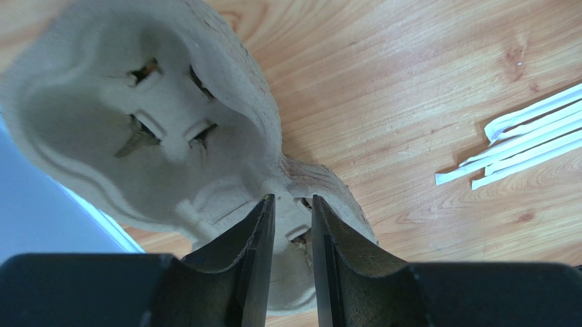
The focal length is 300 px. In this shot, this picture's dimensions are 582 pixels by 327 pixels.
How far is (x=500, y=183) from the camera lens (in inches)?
10.28

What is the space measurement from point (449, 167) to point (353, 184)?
82mm

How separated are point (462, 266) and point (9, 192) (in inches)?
12.34

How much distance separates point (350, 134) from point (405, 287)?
7.45 inches

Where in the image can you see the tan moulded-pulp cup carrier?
(136, 122)

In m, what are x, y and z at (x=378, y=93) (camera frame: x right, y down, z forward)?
(0.057, -0.051, 0.204)

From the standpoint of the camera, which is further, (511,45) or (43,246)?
(43,246)

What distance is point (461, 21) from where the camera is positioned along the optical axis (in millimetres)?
183

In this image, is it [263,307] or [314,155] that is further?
[314,155]

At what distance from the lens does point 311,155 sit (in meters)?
0.23

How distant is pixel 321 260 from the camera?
0.333ft

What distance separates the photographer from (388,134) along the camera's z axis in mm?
222

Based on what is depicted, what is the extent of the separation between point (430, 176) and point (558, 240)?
19.5 cm

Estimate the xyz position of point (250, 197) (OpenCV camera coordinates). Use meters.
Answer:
(-0.023, 0.016, 0.153)

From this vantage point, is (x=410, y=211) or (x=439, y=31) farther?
(x=410, y=211)

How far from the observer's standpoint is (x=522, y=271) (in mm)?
32

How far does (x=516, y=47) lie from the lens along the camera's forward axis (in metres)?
0.20

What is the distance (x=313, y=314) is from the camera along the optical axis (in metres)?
0.34
